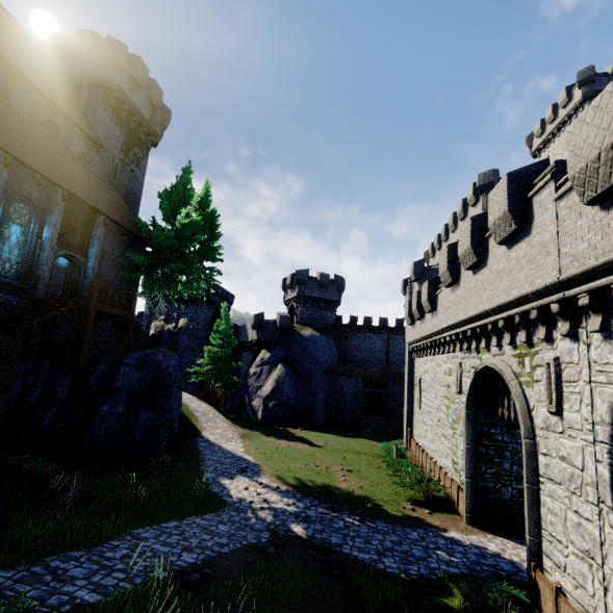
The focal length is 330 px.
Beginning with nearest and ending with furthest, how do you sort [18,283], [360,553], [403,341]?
[360,553] → [18,283] → [403,341]

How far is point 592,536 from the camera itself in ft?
24.2

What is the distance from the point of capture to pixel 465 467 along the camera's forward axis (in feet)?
47.0

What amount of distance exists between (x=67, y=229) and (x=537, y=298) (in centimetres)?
2140

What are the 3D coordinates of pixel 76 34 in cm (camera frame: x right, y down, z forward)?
(-1679, -1977, 2393)

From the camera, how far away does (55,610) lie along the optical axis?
19.0ft

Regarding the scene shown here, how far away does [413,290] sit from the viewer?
37308 millimetres

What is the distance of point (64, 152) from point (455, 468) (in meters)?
27.1

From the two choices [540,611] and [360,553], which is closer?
[540,611]

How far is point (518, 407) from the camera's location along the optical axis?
33.7 feet

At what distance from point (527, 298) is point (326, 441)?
2022 centimetres

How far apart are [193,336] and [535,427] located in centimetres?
4627

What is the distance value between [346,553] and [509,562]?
5.53 metres

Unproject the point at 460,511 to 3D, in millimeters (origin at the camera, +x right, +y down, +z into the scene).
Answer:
(6723, 8994, 14722)

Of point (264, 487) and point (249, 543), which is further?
point (264, 487)

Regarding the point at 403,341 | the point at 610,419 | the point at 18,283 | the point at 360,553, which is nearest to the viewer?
the point at 610,419

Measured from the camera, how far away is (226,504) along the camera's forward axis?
13750 millimetres

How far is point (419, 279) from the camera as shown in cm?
3522

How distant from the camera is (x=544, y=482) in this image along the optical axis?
30.1 ft

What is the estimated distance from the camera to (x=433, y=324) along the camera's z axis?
65.4 ft

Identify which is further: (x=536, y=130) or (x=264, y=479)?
(x=536, y=130)

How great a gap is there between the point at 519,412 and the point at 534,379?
1122 millimetres

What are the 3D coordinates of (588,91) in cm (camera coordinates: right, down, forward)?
(2940, -2245, 3558)
